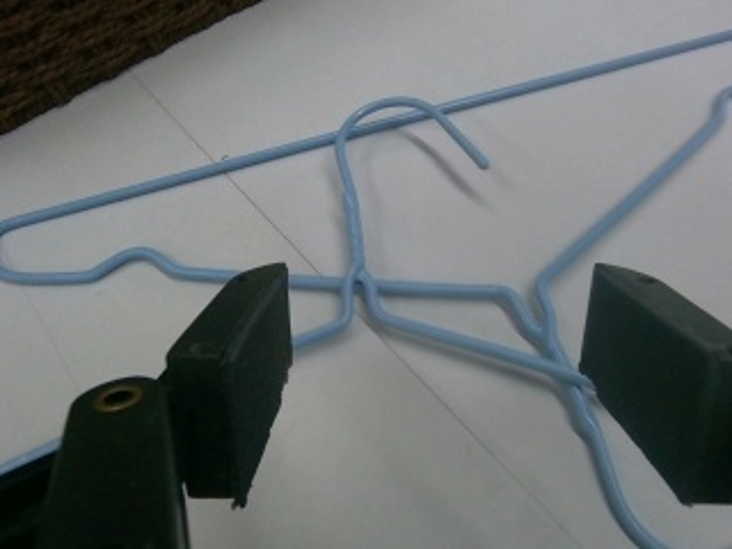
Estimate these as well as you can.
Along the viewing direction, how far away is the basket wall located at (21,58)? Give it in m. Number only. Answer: 0.233
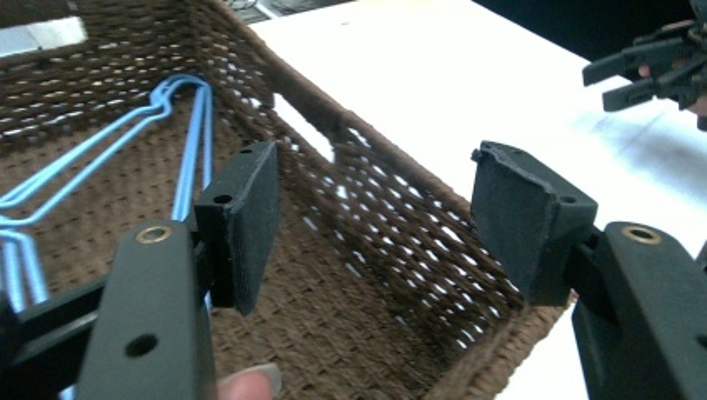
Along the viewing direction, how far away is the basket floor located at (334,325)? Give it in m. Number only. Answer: 0.242
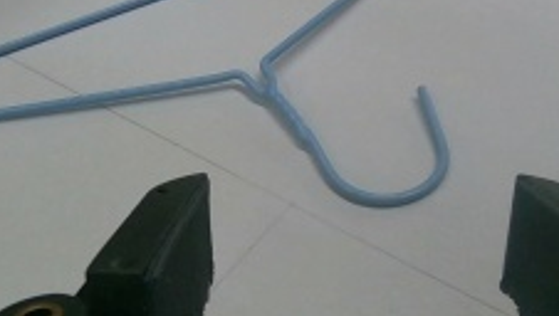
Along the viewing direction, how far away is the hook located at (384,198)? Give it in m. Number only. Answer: 0.191
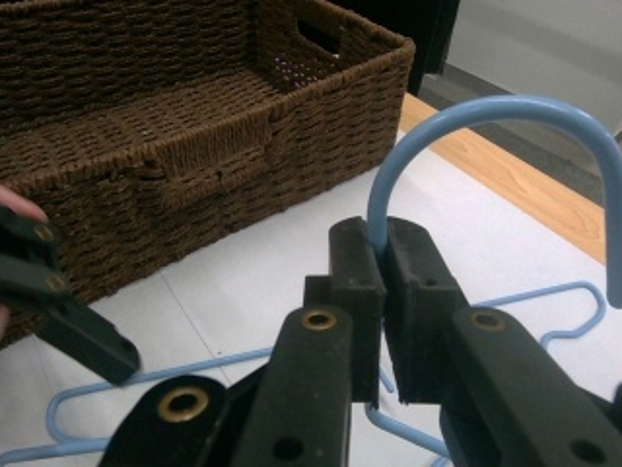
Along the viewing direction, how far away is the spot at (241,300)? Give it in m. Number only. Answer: 0.319
